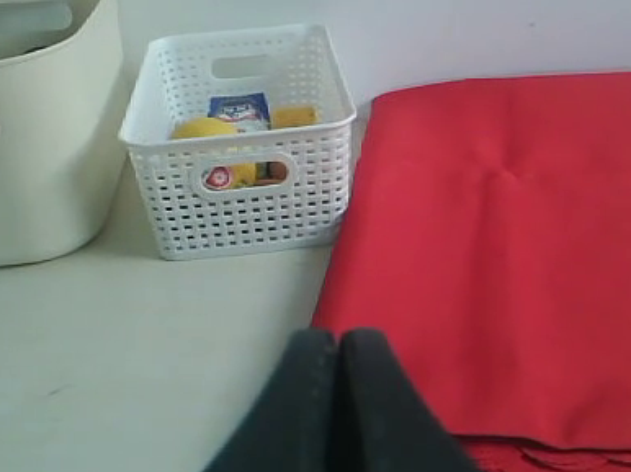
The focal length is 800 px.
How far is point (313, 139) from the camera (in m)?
0.479
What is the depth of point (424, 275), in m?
0.475
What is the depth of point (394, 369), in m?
0.102
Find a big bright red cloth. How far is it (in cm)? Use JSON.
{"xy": [602, 265], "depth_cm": 47.8}
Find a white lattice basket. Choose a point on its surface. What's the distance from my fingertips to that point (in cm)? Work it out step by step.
Where the fingertips would meet: at (342, 390), depth ≈ 12.0 cm
White lattice basket: at (290, 64), depth ≈ 67.1 cm
Forward = object depth - fingertip depth = 67.1 - 12.0 = 55.1 cm
Right of the fingertips ≈ -3.6 cm
Down from the fingertips ≈ -11.7 cm
Distance = sqrt(forward^2 + right^2 + down^2) = sqrt(55.1^2 + (-3.6)^2 + (-11.7)^2) = 56.4 cm
